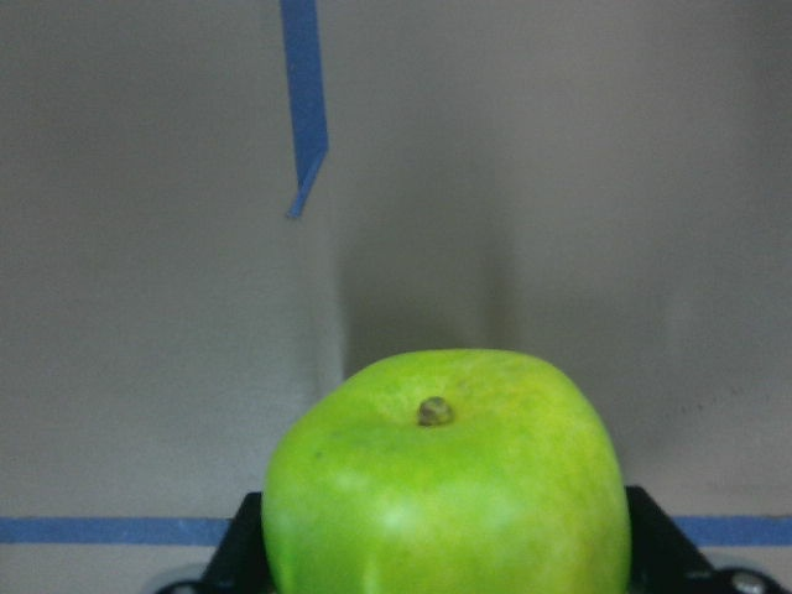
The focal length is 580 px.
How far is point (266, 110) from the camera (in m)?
0.163
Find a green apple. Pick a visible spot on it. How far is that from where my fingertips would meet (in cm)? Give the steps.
Where the fingertips would meet: pixel (440, 504), depth ≈ 16.0 cm
Green apple: pixel (454, 470), depth ≈ 11.6 cm
Forward = object depth − fingertip depth = 11.6 − 16.0 = -4.4 cm
Right of the fingertips ≈ 0.0 cm
Down from the fingertips ≈ -2.3 cm
Total distance = √(forward² + right² + down²) = √((-4.4)² + 0.0² + (-2.3)²) = 5.0 cm
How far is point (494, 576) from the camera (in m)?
0.109
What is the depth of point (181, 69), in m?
0.164
